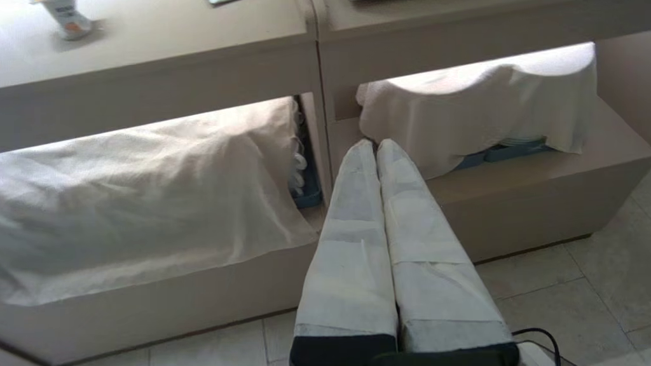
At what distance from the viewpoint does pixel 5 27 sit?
620 millimetres

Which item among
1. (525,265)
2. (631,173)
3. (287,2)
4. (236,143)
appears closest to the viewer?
(287,2)

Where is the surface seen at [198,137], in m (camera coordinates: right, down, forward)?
(-0.262, -0.095, 0.868)

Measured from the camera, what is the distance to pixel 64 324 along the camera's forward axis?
1015mm

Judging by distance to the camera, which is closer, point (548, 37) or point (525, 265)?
point (548, 37)

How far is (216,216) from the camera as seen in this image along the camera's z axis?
0.911 meters

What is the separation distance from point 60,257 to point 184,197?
12.03 inches

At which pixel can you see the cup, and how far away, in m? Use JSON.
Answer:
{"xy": [65, 8], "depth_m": 0.553}

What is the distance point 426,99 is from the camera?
0.853 meters

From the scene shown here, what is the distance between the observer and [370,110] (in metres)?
0.933

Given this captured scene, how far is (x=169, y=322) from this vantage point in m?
1.127

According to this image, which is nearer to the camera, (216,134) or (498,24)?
(498,24)

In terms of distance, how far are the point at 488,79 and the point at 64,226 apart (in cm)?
94.4

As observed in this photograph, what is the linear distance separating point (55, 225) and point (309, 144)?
559 mm

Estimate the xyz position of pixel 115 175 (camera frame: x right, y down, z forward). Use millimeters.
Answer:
(-425, -16, 855)

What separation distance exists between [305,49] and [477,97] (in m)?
0.462

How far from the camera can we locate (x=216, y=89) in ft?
1.956

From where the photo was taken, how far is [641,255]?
1.286 metres
